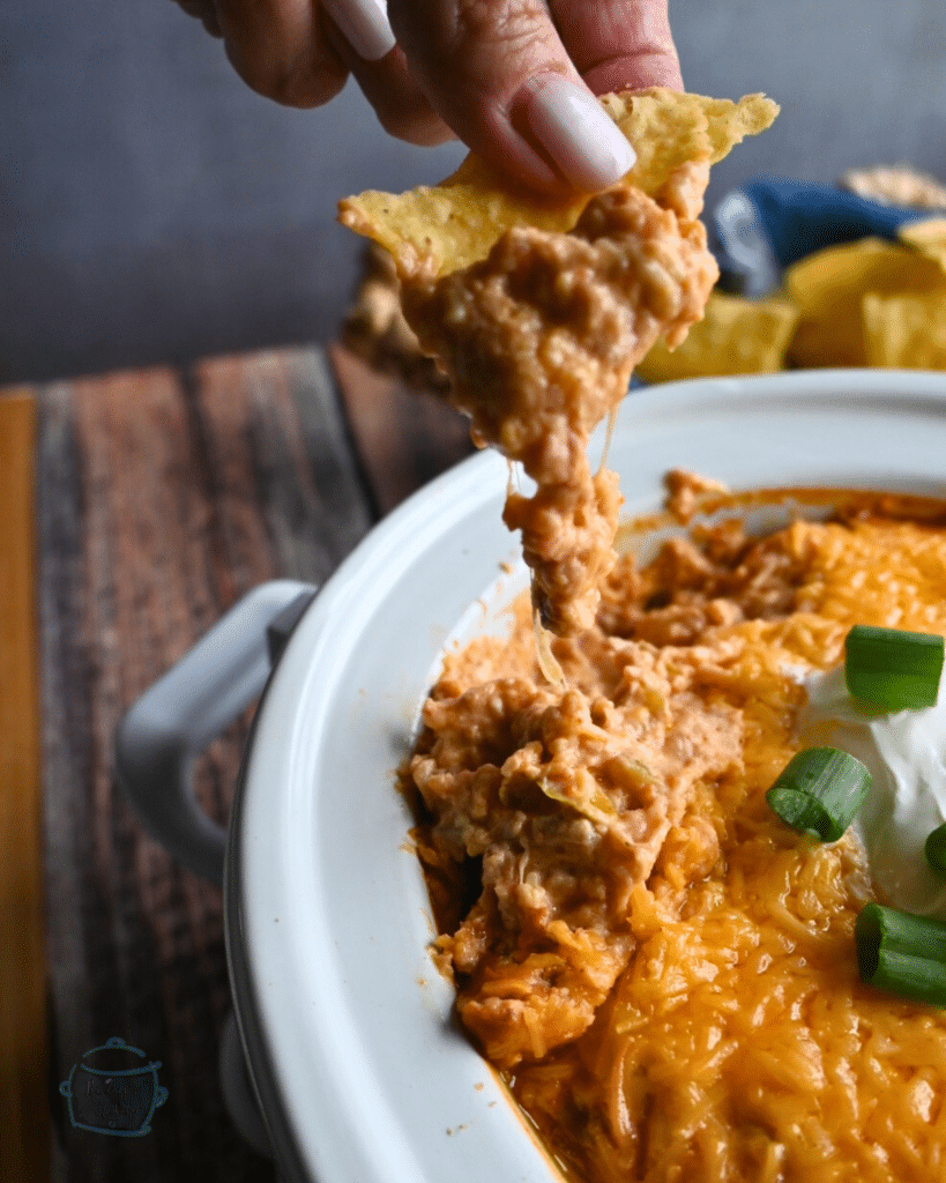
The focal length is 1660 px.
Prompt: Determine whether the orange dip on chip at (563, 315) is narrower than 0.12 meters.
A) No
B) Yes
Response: B

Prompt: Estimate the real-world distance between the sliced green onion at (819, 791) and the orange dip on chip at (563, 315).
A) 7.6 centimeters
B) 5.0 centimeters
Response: A

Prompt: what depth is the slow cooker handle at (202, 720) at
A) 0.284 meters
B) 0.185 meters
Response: A

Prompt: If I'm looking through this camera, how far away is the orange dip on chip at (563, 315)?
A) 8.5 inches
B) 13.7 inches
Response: A

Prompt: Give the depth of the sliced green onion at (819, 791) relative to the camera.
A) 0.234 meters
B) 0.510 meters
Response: A

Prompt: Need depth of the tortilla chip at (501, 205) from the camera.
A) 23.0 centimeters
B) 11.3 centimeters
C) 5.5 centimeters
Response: A

